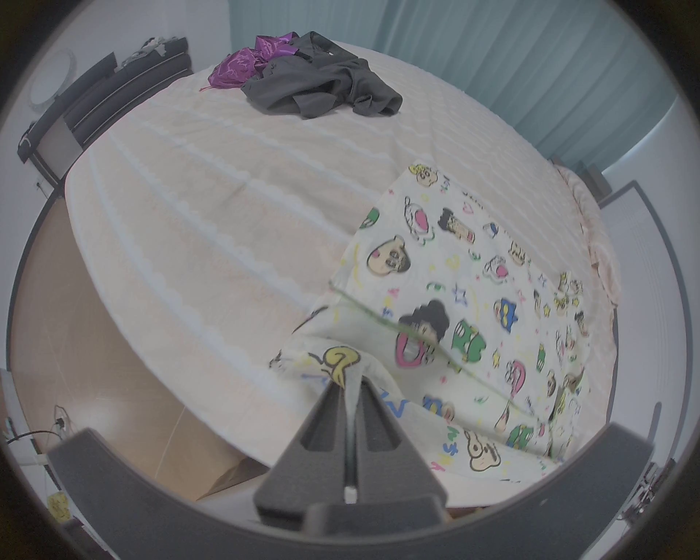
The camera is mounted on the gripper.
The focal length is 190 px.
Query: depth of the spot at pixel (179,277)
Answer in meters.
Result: Looks like 0.148 meters.
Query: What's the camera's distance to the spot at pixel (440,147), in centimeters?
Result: Approximately 30.4 centimeters.
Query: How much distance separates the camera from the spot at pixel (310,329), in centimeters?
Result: It's 15.0 centimeters away.
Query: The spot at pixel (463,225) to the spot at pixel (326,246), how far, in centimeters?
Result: About 19.5 centimeters apart.
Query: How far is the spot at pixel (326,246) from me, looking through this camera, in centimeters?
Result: It's about 18.8 centimeters away.
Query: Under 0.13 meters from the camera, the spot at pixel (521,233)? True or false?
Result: False.
